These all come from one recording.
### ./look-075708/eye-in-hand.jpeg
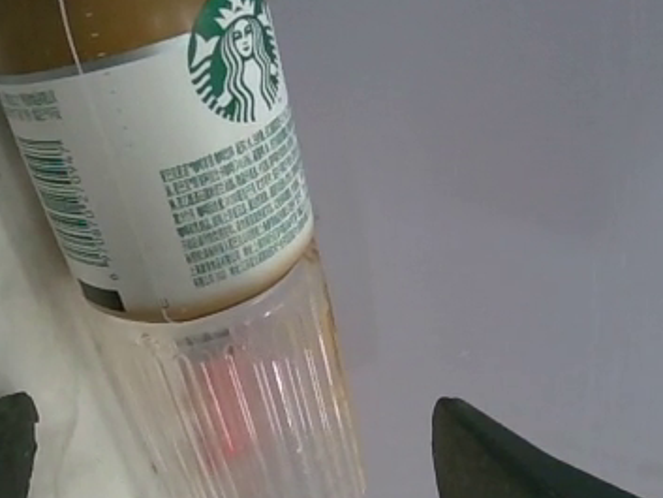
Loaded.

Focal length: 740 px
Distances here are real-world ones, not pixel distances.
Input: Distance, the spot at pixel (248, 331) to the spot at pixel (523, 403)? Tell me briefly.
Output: roughly 9.6cm
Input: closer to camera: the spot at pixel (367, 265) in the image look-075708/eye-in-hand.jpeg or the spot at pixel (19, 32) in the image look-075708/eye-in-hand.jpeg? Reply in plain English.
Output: Going with the spot at pixel (19, 32) in the image look-075708/eye-in-hand.jpeg.
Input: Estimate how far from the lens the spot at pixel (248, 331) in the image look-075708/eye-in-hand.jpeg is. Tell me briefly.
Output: Close to 14.6cm.
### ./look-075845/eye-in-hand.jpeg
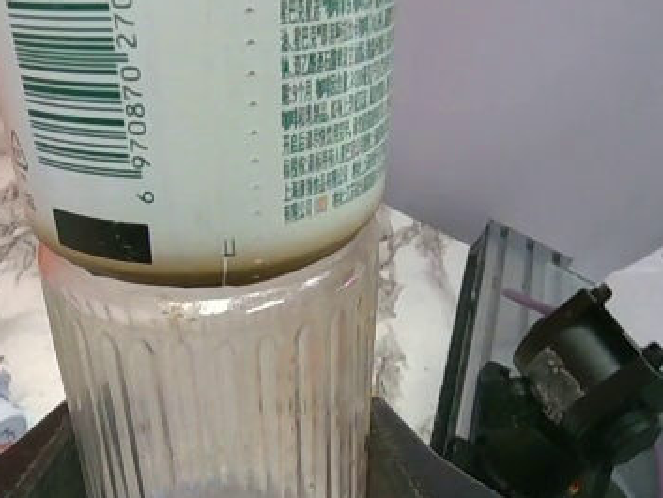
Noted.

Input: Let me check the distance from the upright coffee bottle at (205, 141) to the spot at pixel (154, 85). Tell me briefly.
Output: The distance is about 0.8cm.
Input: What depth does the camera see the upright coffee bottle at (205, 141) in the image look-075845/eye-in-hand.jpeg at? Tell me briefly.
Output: 8.3cm.
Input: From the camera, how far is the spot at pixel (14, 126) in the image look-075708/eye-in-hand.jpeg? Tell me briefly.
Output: 12.9cm.
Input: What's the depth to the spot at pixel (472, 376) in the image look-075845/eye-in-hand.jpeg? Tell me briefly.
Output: It's 57.5cm away.
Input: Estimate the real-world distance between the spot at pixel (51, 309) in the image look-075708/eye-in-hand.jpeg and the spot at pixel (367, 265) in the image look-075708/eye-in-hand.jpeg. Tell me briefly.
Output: About 9.0cm, straight-line.
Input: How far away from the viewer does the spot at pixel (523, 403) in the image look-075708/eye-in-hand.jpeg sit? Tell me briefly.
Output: Estimated at 20.7cm.
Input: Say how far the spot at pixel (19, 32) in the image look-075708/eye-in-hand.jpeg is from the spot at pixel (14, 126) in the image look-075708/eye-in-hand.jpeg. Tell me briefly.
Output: 2.0cm
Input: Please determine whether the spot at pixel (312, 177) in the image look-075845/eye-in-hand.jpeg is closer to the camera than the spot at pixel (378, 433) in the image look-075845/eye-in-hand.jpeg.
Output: yep
